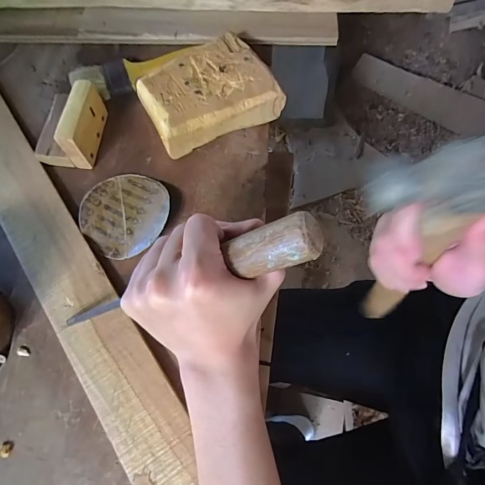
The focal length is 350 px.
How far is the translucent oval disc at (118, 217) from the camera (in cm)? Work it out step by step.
Edges: (78, 213), (169, 213)
Physical size ~ 9.2 cm
Size in pixels = 169 - 78 = 91 px
Distance = focal length * physical size / size in pixels = 350 * 9.2 / 91 = 35.4 cm
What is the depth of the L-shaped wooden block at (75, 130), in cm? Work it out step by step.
Edges: (86, 79), (62, 167)
Physical size ~ 9.1 cm
Size in pixels = sqrt((86 - 62)**2 + (167 - 79)**2) = 91 px
Distance = focal length * physical size / size in pixels = 350 * 9.1 / 91 = 35.0 cm
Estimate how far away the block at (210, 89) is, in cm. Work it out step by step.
Edges: (153, 124), (268, 67)
Physical size ~ 13.7 cm
Size in pixels = sqrt((268 - 153)**2 + (124 - 67)**2) = 128 px
Distance = focal length * physical size / size in pixels = 350 * 13.7 / 128 = 37.5 cm
